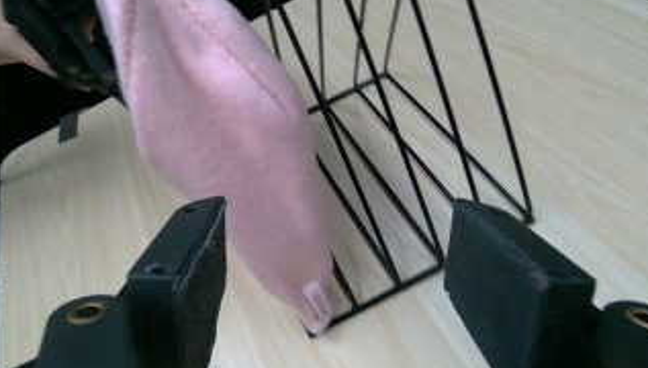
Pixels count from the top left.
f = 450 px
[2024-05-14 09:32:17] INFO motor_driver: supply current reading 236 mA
Pick the nearer of the hat @ x=209, y=125 and the spot at x=554, y=272. That's the spot at x=554, y=272.
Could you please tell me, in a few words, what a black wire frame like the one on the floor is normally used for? Holding or storing items
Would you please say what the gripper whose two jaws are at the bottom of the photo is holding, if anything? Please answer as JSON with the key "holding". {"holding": null}
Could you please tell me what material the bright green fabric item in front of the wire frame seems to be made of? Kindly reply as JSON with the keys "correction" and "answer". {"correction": "The fabric item is pink, not bright green.", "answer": "It looks like a ribbed knit fabric."}
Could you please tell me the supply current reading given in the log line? 236 mA
